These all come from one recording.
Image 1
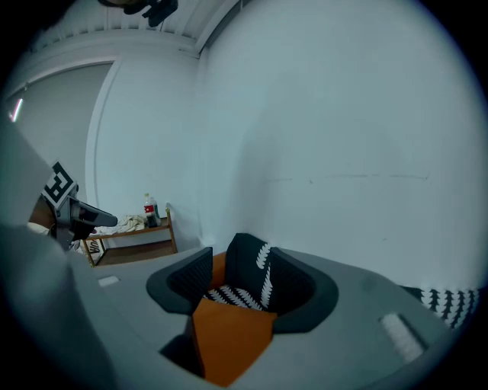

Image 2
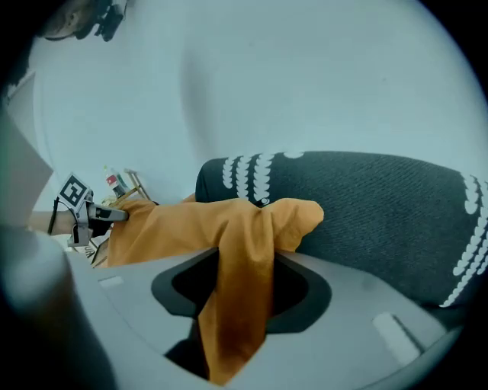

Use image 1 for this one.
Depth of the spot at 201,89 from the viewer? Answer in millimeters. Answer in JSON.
{"result_mm": 921}

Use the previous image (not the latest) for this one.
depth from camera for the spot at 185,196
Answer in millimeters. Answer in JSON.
{"result_mm": 1013}

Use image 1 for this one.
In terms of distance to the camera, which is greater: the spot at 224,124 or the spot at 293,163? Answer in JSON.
{"result": "spot at 224,124"}

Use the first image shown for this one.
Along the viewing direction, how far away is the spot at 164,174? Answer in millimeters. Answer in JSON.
{"result_mm": 895}

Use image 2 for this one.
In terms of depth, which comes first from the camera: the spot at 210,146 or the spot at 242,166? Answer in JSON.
{"result": "spot at 242,166"}

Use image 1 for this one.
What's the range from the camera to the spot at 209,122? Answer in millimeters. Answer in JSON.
{"result_mm": 851}

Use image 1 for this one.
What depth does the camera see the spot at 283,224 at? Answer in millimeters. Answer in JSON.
{"result_mm": 421}

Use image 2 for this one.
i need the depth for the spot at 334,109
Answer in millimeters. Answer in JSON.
{"result_mm": 150}

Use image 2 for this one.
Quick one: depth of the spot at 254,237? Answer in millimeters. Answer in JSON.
{"result_mm": 96}

